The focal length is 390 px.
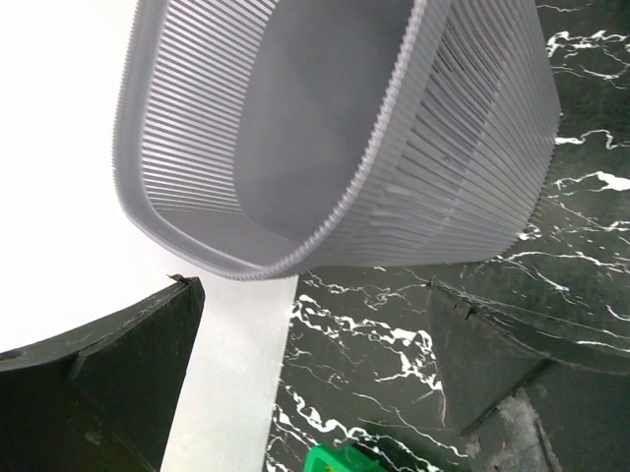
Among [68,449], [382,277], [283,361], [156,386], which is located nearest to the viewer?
[68,449]

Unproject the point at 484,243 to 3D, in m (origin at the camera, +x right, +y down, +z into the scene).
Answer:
(0.133, 0.003, 0.303)

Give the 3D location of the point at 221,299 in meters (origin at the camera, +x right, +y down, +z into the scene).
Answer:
(-0.116, 0.073, 0.470)

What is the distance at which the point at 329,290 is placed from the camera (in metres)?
0.519

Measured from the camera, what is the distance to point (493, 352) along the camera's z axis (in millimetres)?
95

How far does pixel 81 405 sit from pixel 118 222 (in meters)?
0.321

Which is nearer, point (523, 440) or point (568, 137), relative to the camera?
point (523, 440)

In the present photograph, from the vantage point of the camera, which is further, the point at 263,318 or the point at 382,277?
the point at 263,318

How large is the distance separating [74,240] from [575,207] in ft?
1.471

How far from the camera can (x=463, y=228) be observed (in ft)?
0.802

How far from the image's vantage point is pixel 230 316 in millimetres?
485

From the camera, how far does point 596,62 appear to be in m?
0.341

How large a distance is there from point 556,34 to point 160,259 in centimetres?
45.1

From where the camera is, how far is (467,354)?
0.111m

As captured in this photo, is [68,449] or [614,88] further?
[614,88]

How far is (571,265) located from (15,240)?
47.2 centimetres

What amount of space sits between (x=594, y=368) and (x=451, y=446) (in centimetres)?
39.2

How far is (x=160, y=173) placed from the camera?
305mm

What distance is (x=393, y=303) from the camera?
45.4 centimetres

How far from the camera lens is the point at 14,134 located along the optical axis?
0.293 meters

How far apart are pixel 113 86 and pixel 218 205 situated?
5.66 inches

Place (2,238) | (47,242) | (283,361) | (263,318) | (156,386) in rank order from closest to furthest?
(156,386) < (2,238) < (47,242) < (263,318) < (283,361)

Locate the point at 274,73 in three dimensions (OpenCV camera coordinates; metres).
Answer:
(-0.038, -0.148, 0.341)
